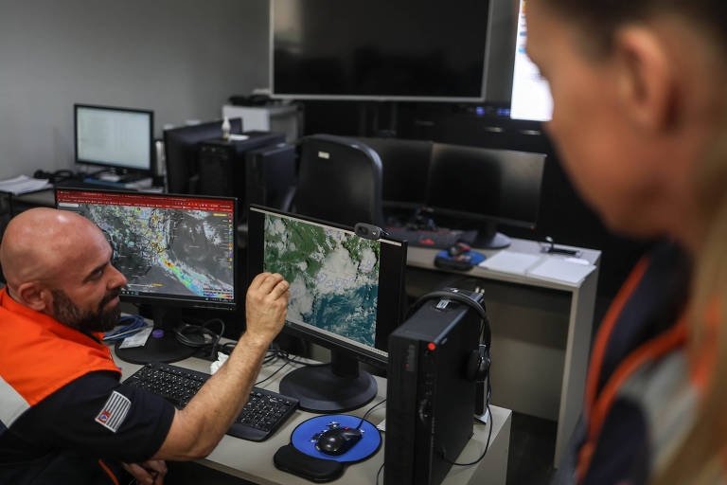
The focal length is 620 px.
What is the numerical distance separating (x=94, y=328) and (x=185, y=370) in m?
0.34

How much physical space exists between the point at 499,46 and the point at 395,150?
88.0 inches

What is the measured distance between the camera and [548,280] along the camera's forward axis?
258cm

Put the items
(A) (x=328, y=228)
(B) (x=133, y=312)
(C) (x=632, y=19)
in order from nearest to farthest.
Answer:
1. (C) (x=632, y=19)
2. (A) (x=328, y=228)
3. (B) (x=133, y=312)

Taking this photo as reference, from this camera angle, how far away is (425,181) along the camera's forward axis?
10.7 feet

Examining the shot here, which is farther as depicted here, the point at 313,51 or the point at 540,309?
the point at 313,51

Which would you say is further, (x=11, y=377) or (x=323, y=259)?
(x=323, y=259)

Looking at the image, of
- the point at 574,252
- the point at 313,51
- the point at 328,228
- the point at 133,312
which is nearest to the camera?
the point at 328,228

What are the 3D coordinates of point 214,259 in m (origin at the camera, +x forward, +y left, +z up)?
(1.82, 0.44, -0.05)

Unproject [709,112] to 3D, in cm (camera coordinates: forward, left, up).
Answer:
(37, -21, 8)

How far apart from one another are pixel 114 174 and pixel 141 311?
7.08 ft

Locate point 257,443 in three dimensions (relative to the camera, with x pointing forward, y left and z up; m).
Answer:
(1.43, 0.25, -0.47)

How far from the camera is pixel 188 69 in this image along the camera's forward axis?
16.9ft

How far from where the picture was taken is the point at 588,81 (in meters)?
0.42

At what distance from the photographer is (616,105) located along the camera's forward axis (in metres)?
0.40

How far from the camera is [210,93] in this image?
5418 mm

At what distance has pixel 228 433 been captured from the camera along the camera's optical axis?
146 centimetres

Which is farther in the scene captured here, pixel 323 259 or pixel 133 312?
pixel 133 312

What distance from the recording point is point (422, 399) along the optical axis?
123 cm

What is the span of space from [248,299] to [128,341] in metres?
0.72

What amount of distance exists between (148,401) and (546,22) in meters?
1.11

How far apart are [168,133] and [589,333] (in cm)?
219

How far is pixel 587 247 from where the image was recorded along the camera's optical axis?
4523mm
